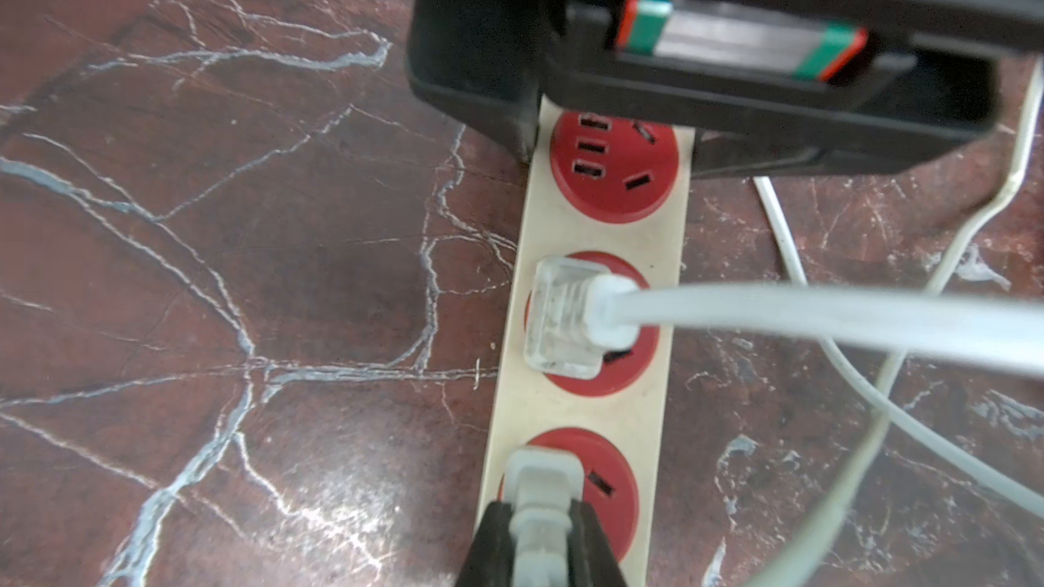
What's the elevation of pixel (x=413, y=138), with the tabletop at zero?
Around 0 cm.
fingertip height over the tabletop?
Around 4 cm.
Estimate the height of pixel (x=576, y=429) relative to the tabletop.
Around 3 cm.
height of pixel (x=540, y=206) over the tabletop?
Around 3 cm.
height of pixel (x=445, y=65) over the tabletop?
Around 8 cm.
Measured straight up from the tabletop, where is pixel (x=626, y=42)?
Around 9 cm.
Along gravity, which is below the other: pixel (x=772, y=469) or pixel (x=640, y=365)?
Pixel (x=772, y=469).
